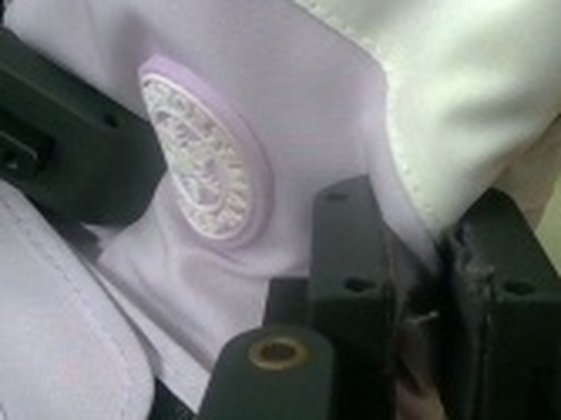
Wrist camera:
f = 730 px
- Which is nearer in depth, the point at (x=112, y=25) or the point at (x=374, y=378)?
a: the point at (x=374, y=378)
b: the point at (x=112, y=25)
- a
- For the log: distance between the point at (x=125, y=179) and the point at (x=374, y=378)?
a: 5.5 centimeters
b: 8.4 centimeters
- a
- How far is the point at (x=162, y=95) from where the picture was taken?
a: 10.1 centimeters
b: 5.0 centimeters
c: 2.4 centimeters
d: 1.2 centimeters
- a
